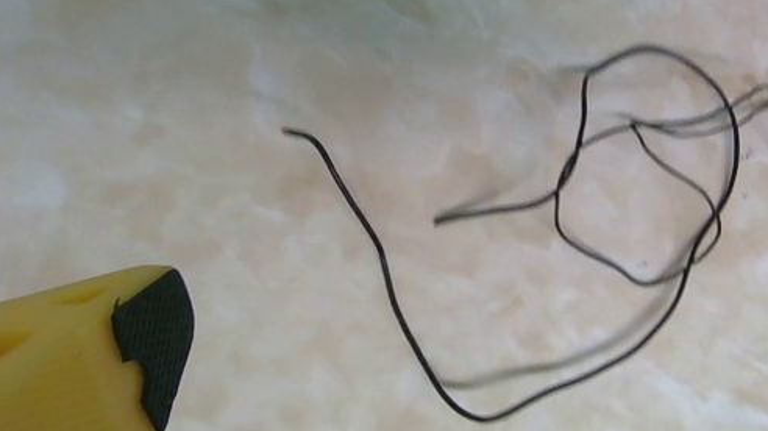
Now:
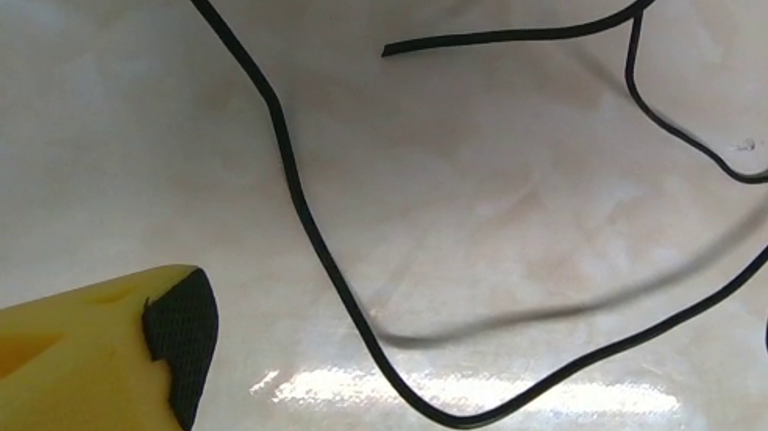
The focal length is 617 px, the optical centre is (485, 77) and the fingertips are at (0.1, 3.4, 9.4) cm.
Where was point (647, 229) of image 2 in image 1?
[587, 316]
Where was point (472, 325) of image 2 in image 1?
[490, 375]
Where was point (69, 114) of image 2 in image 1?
[285, 263]
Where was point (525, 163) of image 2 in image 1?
[512, 280]
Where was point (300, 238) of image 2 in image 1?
[394, 324]
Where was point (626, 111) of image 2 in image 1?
[567, 248]
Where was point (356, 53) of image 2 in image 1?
[420, 225]
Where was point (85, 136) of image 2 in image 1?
[292, 274]
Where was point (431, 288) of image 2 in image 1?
[465, 352]
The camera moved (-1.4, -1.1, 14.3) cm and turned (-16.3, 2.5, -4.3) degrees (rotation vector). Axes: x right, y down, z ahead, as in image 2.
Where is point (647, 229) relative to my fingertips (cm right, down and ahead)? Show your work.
In image 1: (587, 316)
Lens distortion: small
Without the rotation = (587, 316) rotated by (16.3, -2.5, 4.3) degrees = (543, 134)
Parallax in x = 543 - 647 = -104 px
Pixels from centre = 543 - 485 = 58 px
Depth = (focal length · move right - pixels from centre · move ahead) / parallax = (617 · (-1.4) - 58 · 14.3) / (-104) = (-863.8 - 829.4) / (-104) = -1693.2 / (-104) = 16.3 cm
Right of the camera = (x - centre x) · depth / focal length = (647 - 485) · 16.3 / 617 = 4.3 cm
Down from the camera = (y - centre y) · depth / focal length = (229 - 77) · 16.3 / 617 = 4.0 cm
Offset = (right, down, depth) - fingertips = (4.3, 4.0, 16.3) - (0.1, 3.4, 9.4) = (4.2, 0.6, 6.9) cm
Between the fingers? no
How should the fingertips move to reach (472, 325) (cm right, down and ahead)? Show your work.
In image 1: (490, 375)
Lens distortion: small
Without the rotation = (490, 375) rotated by (16.3, -2.5, 4.3) degrees = (449, 179)
Parallax in y = 179 - 325 = -146 px
Pixels from centre = 179 - 77 = 102 px
Depth = (focal length · move down - pixels from centre · move ahead) / parallax = (617 · (-1.1) - 102 · 14.3) / (-146) = (-678.7 - 1458.6) / (-146) = -2137.3 / (-146) = 14.6 cm
Right of the camera = (x - centre x) · depth / focal length = (472 - 485) · 14.6 / 617 = -0.3 cm
Down from the camera = (y - centre y) · depth / focal length = (325 - 77) · 14.6 / 617 = 5.9 cm
Offset = (right, down, depth) - fingertips = (-0.3, 5.9, 14.6) - (0.1, 3.4, 9.4) = (-0.4, 2.5, 5.2) cm
Between the fingers? no
